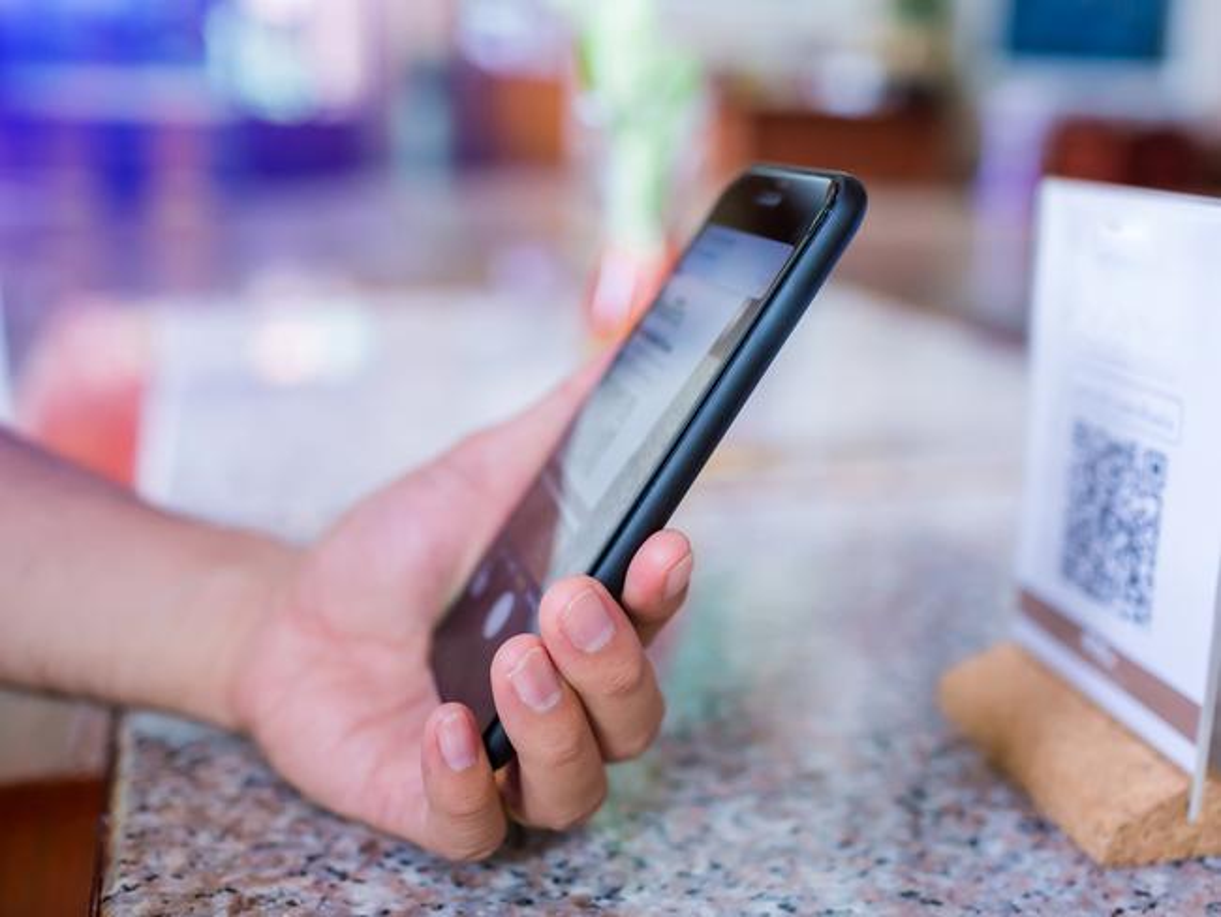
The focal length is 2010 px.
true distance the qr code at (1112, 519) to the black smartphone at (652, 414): 10.0 cm
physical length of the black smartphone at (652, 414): 13.1 cm
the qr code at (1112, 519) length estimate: 4.0 cm
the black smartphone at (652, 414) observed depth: 40.7 cm
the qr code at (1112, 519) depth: 42.0 cm
